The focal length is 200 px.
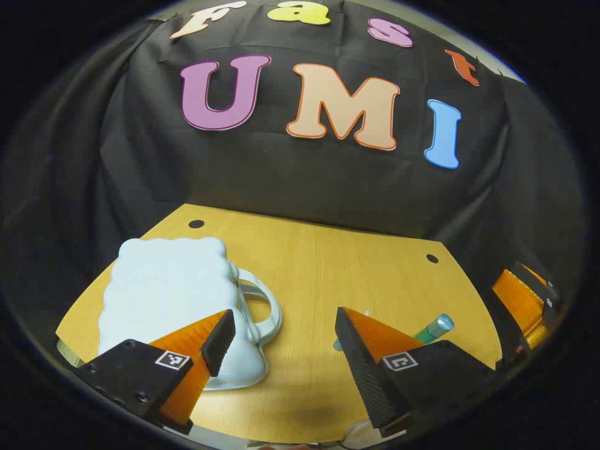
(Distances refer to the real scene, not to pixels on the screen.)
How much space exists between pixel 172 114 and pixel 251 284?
0.663 meters

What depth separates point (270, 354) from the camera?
27.2 centimetres

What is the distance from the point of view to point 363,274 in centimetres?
49.1

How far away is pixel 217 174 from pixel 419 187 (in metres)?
0.691

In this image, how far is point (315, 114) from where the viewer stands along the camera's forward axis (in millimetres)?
481

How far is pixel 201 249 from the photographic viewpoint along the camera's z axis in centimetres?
30.4

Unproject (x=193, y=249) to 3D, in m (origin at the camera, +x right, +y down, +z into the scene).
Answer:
(-0.178, 0.047, 0.299)

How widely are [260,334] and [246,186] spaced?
53.2 cm

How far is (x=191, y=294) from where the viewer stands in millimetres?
218

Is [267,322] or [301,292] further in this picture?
[301,292]

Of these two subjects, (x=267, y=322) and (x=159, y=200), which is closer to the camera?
(x=267, y=322)

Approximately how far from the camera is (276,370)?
0.245 m

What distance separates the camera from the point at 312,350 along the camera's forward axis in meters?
0.289

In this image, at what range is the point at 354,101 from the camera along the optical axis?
1.465 ft

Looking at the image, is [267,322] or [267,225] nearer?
[267,322]

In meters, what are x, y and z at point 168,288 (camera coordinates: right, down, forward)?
(-0.176, 0.097, 0.214)

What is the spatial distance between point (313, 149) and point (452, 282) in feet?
2.128

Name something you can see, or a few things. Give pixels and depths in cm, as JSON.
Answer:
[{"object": "wooden tabletop", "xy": [312, 269], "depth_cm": 49.0}]
